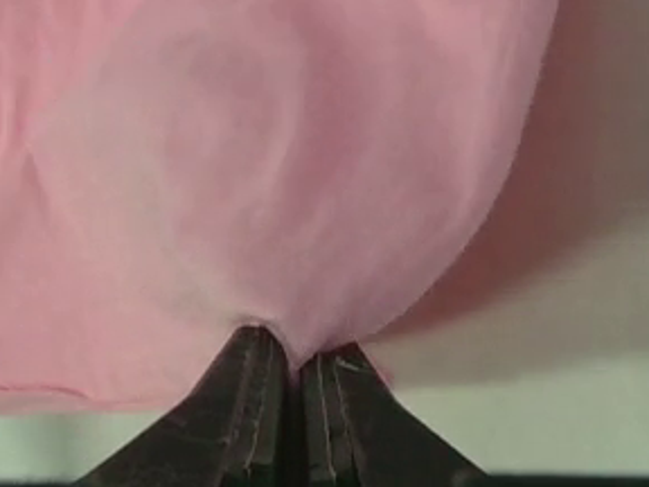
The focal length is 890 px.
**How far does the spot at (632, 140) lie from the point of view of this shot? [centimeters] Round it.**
It's 18 centimeters away.

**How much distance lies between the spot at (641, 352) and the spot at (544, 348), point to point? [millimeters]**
About 26 millimeters.

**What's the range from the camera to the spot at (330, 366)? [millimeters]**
I'd estimate 122 millimeters.

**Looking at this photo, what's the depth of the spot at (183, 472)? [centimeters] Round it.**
About 8 centimeters from the camera.

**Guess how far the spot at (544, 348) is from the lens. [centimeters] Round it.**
I'd estimate 20 centimeters.

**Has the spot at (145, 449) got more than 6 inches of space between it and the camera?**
no

